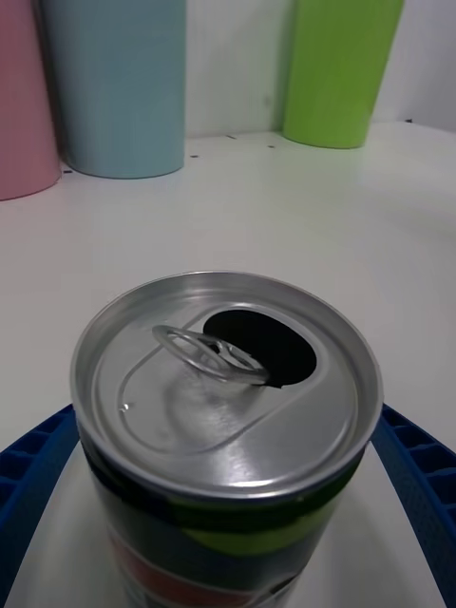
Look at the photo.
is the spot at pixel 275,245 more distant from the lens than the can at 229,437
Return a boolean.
True
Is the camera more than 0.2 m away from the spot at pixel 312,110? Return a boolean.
True
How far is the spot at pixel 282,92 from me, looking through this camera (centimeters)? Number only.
67.9
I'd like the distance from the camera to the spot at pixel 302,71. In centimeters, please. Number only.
59.8
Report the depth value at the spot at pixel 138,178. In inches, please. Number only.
17.6
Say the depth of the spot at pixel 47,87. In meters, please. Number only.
0.416
